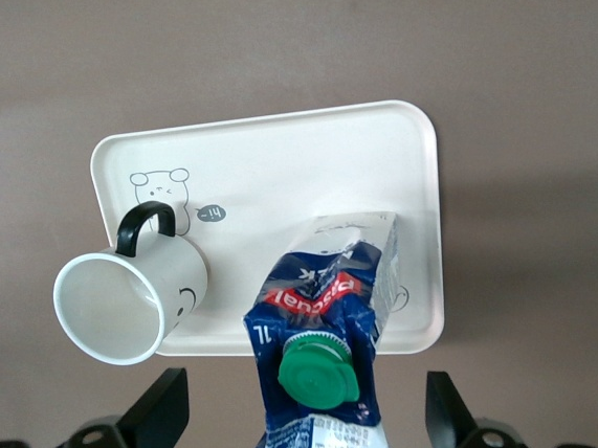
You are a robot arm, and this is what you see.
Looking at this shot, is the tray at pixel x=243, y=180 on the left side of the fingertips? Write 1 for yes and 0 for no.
1
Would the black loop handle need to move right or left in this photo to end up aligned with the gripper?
Right.
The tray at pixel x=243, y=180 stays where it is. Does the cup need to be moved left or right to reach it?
Right.
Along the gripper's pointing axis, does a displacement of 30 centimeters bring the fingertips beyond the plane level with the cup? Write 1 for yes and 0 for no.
1
